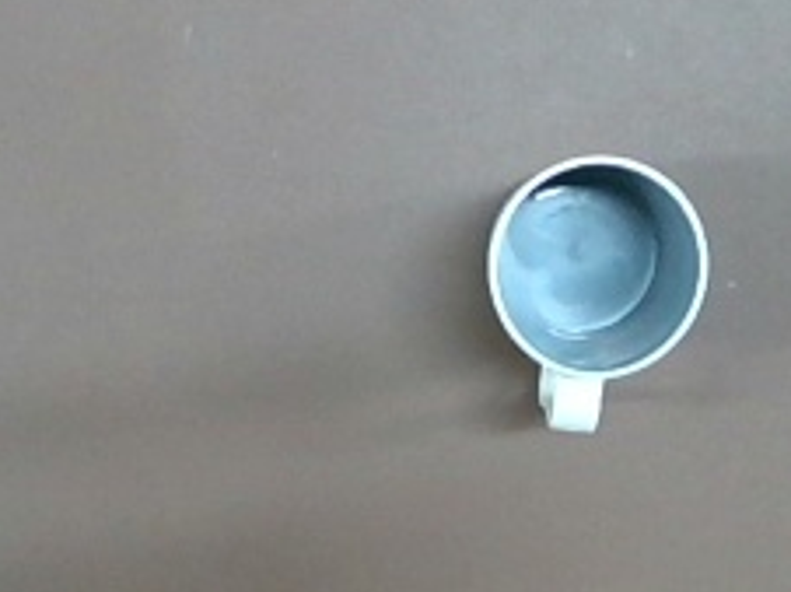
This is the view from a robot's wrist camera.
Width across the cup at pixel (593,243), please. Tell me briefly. 8.9 cm or so.
